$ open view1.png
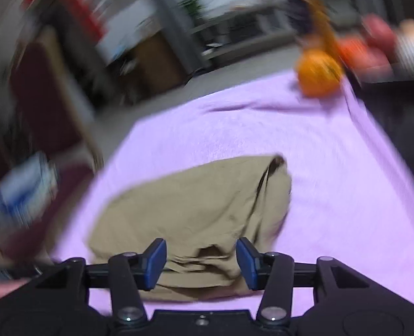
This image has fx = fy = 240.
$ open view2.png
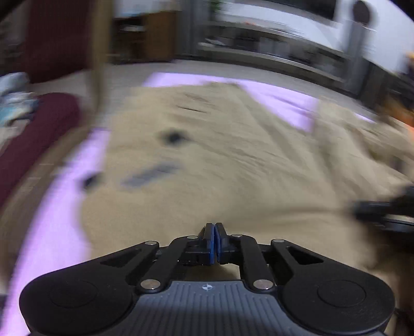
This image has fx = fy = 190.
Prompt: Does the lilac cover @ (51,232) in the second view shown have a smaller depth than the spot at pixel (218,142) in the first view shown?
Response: Yes.

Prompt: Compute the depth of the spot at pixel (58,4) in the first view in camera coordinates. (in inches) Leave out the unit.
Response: 99.4

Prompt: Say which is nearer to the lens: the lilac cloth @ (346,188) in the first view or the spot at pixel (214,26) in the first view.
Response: lilac cloth @ (346,188) in the first view

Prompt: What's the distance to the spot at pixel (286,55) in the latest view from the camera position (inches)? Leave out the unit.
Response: 67.2

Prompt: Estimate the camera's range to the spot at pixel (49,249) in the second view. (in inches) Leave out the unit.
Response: 5.6

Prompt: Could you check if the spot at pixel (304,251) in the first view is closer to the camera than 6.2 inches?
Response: No.

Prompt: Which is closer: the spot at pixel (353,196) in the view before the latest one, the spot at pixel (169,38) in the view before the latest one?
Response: spot at pixel (353,196) in the view before the latest one

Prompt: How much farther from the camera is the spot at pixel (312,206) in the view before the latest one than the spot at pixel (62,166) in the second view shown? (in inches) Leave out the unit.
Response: 2.8

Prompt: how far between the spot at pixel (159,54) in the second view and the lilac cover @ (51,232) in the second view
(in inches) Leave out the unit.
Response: 85.1

